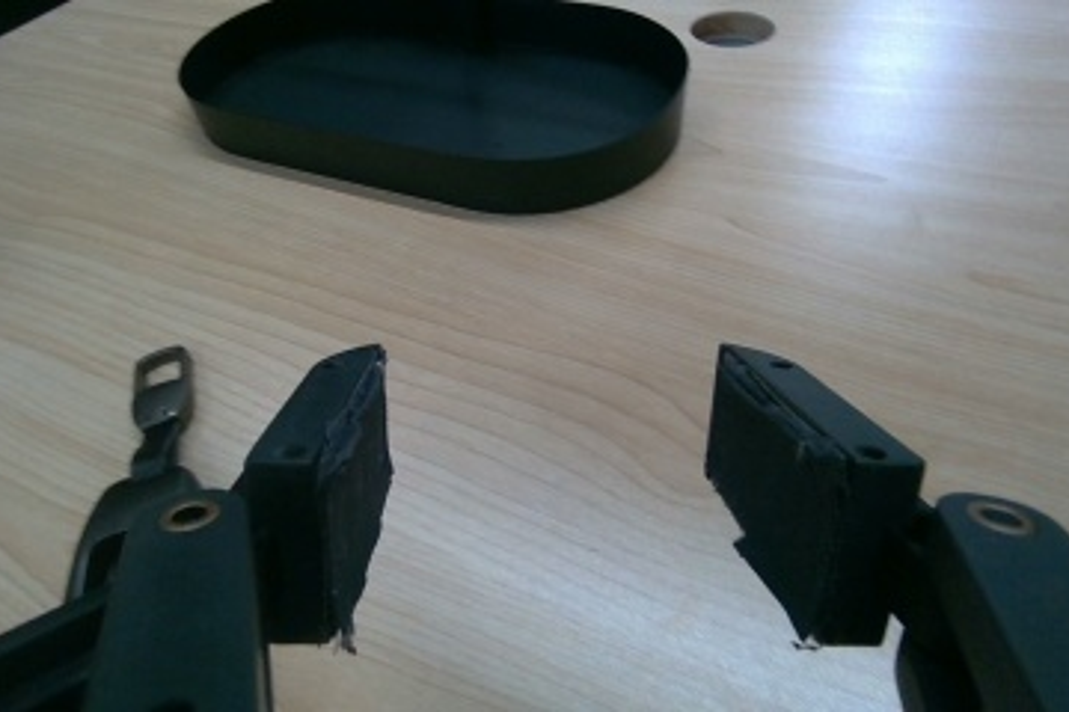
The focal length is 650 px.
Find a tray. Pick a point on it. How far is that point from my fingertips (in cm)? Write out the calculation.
Where the fingertips would meet: at (545, 393), depth ≈ 11.2 cm
Tray: at (485, 105), depth ≈ 36.0 cm
Ahead = object depth − fingertip depth = 36.0 − 11.2 = 24.8 cm
Right of the fingertips ≈ -1.4 cm
Down from the fingertips ≈ -14.6 cm
Distance = √(ahead² + right² + down²) = √(24.8² + (-1.4)² + (-14.6)²) = 28.8 cm
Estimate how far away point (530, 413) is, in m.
0.227
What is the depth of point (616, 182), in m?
0.292
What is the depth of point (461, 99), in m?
0.368
